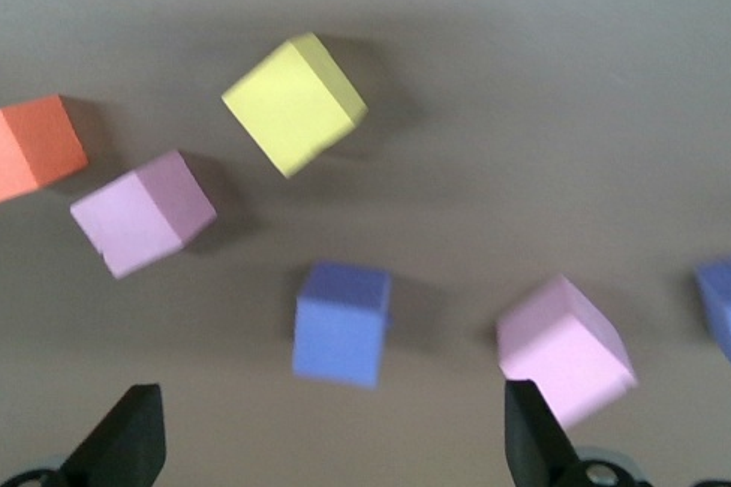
If a line-scan sensor read this frame column by column starting from the right edge, which would it capture first, the orange-red block at pixel (12, 152) or the pink block at pixel (557, 343)?
=> The pink block
To move the view from the yellow foam cube at pixel (295, 104) over to the pink block at pixel (557, 343), should the frame pan left or right?
=> Right
If the photo were read like a map with north at the top, which of the yellow foam cube at pixel (295, 104) or the pink block at pixel (557, 343) would be further north?
=> The yellow foam cube
If the photo is cropped starting at the lower edge, would the pink block at pixel (557, 343) be removed before the yellow foam cube at pixel (295, 104)?
=> Yes
